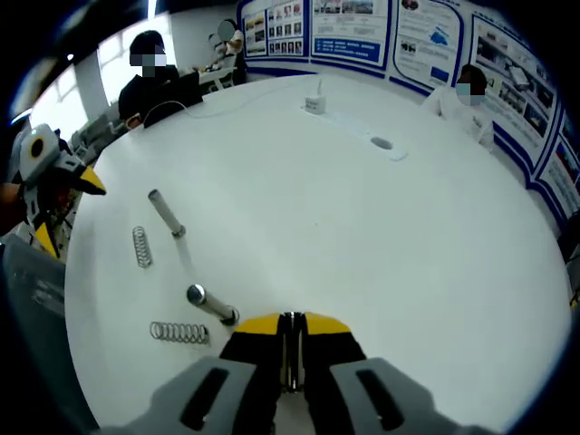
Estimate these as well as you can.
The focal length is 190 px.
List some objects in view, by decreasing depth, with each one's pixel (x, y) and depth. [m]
1. black laptop: [168, 99], 0.422 m
2. metal spring: [140, 244], 0.157 m
3. metal spring: [170, 332], 0.117 m

